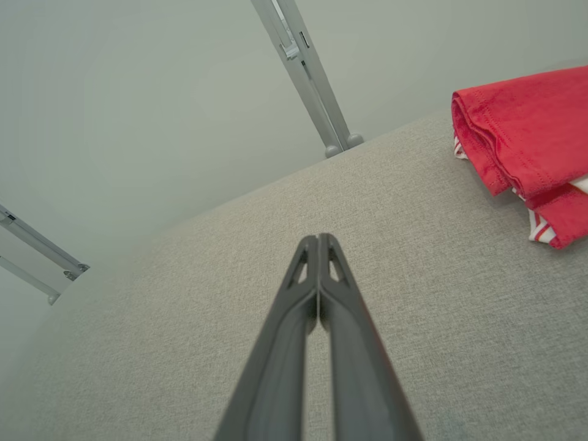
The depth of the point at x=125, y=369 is 34 cm.
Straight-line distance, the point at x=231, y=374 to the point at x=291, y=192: 25 cm.
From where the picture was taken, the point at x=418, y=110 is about 59 cm away.
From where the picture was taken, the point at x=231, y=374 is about 27 cm away.
